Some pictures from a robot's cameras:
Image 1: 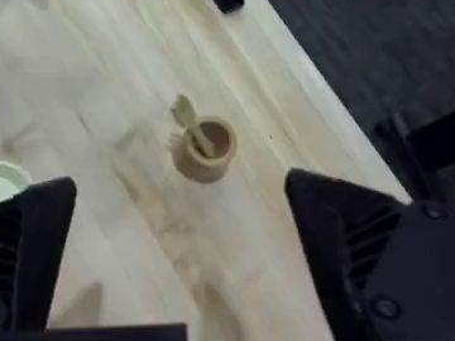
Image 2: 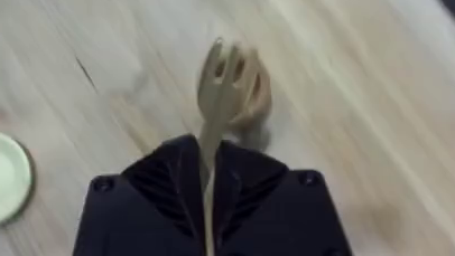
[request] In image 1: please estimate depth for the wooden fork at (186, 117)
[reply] The distance between the camera and the wooden fork at (186, 117) comes out to 527 mm.
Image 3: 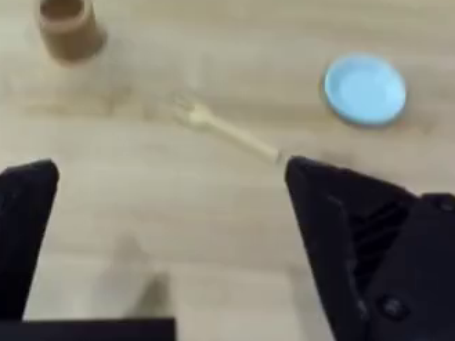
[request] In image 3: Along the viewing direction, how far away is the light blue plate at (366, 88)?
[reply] The depth of the light blue plate at (366, 88) is 528 mm.
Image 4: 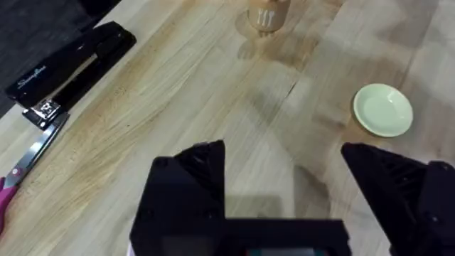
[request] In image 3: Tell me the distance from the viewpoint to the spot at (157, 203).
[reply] The spot at (157, 203) lies at roughly 458 mm from the camera.
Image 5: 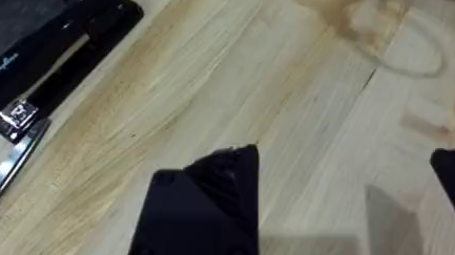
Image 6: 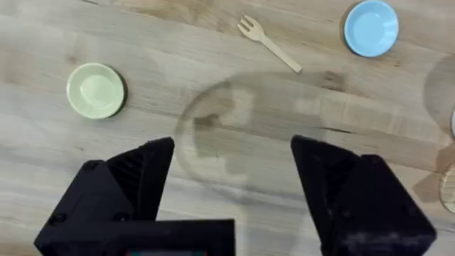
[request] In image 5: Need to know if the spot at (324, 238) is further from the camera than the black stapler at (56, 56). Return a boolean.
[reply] False
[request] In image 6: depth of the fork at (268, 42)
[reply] The distance between the lens and the fork at (268, 42) is 378 mm.
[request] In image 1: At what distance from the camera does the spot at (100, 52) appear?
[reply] Measured from the camera, the spot at (100, 52) is 539 mm away.
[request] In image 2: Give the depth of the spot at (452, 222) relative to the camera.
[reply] The spot at (452, 222) sits 382 mm from the camera.
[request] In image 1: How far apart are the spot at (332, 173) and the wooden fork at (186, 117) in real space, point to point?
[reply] Measured point to point, the spot at (332, 173) and the wooden fork at (186, 117) are 206 mm apart.
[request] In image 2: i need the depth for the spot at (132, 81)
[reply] The distance between the camera and the spot at (132, 81) comes out to 375 mm.
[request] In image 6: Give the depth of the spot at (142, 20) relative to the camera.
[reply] Relative to the camera, the spot at (142, 20) sits at a depth of 372 mm.
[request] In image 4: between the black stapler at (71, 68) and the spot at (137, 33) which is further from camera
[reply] From the camera's viewpoint, the farther of the black stapler at (71, 68) and the spot at (137, 33) is the spot at (137, 33).
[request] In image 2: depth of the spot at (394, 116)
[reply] Relative to the camera, the spot at (394, 116) sits at a depth of 390 mm.
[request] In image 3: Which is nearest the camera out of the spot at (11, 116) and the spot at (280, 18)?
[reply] Between the spot at (11, 116) and the spot at (280, 18), the one closer to the camera is the spot at (11, 116).
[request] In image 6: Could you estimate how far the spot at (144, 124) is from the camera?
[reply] The z-distance from the camera to the spot at (144, 124) is 389 mm.
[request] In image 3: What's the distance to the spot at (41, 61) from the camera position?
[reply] The spot at (41, 61) is at a depth of 507 mm.
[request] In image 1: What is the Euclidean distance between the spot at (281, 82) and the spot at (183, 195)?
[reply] The spot at (281, 82) and the spot at (183, 195) are 208 mm apart.
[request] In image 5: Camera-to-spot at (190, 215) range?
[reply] The range from the camera to the spot at (190, 215) is 121 mm.
